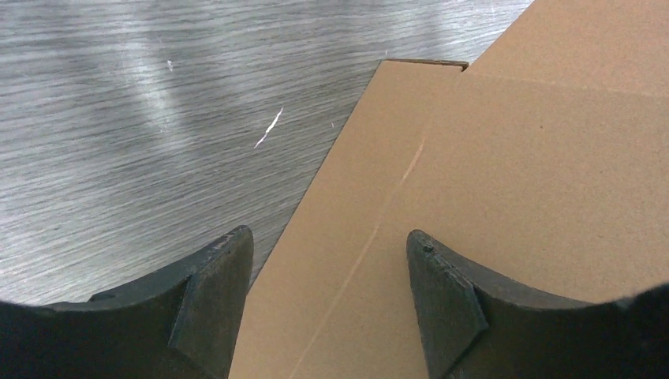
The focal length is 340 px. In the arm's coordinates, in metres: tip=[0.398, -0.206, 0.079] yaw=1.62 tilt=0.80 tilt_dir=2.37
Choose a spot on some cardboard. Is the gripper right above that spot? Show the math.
Cardboard: at (426, 173)
Spot straight below the gripper: (265, 192)
Offset right in the picture ≈ 0.047 m
Offset up in the picture ≈ 0.021 m
Picture right, in the arm's axes = (cos(yaw), sin(yaw)) = (cos(1.62), sin(1.62)) = (-0.049, 0.999)
Picture up, in the arm's axes = (-sin(yaw), cos(yaw)) = (-0.999, -0.049)
Move = offset right × picture right + offset up × picture up = 0.047 × (-0.049, 0.999) + 0.021 × (-0.999, -0.049) = (-0.023, 0.046) m
Target = tip + move = (0.398, -0.206) + (-0.023, 0.046) = (0.375, -0.160) m
Distance to move = √((-0.023)² + 0.046²) = 0.051 m
Lined up (within 0.02 m)? 0.051 ≥ 0.02, so no
